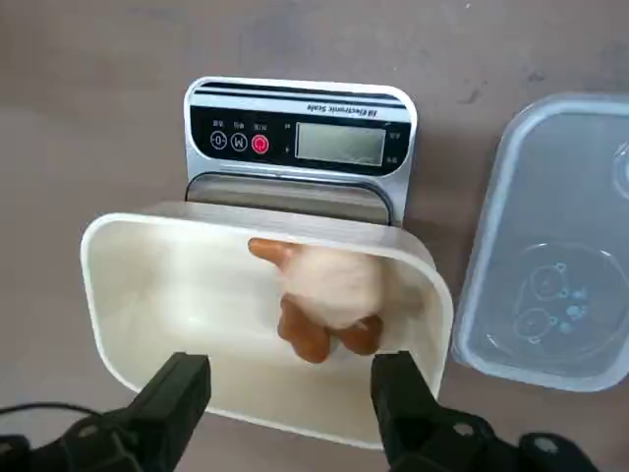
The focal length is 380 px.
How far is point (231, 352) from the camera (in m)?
0.264
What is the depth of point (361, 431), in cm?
21.1
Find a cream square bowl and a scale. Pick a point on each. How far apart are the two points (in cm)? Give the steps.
Cream square bowl: pixel (127, 296), depth ≈ 23.7 cm
Scale: pixel (300, 144), depth ≈ 23.6 cm
Offset across the image ≈ 14.4 cm
Depth offset = 23.7 - 23.6 = 0.1 cm
Distance = sqrt(offset across the image^2 + depth offset^2) = sqrt(14.4^2 + 0.1^2) = 14.4 cm
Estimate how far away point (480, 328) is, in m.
0.271
